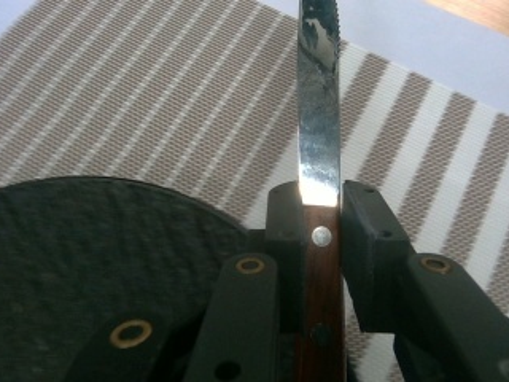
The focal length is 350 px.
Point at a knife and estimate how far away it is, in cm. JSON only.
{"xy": [320, 350], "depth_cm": 8.6}
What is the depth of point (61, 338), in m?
0.123
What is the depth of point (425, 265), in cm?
7.1
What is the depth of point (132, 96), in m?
0.162
